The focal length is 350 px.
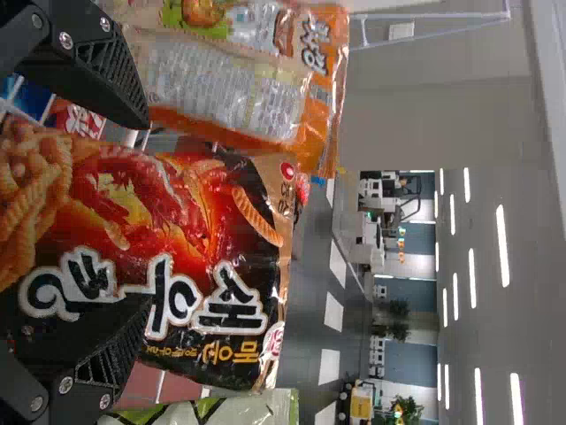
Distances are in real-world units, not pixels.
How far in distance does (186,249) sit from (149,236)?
23 mm

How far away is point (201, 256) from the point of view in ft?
0.703

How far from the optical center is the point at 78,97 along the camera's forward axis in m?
0.134

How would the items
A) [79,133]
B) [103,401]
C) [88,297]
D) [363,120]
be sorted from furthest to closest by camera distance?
[363,120], [79,133], [88,297], [103,401]

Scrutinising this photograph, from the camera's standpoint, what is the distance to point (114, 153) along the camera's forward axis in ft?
0.706

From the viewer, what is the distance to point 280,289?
23.5 cm

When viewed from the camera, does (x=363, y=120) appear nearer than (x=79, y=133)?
No

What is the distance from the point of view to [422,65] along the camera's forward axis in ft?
5.106

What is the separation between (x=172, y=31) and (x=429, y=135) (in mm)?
1818

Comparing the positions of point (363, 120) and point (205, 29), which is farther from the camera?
point (363, 120)

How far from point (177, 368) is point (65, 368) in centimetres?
11.6

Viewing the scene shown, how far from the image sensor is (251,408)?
0.211 meters

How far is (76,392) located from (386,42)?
1710 millimetres

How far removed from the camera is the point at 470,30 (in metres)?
1.413

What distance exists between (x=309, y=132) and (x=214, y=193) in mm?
90

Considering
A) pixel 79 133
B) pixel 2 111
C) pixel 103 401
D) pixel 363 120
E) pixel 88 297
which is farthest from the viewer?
pixel 363 120

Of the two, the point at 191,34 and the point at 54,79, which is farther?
the point at 191,34

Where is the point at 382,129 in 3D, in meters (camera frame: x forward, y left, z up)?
(1.903, -0.522, 0.442)

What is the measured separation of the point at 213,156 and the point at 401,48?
5.136 feet

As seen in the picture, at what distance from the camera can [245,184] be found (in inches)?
9.33

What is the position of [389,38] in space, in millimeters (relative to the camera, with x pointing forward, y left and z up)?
(1541, -457, 767)

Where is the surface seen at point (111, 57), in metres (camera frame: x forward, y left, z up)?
(0.125, 0.063, 0.055)

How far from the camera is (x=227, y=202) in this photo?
0.228 metres
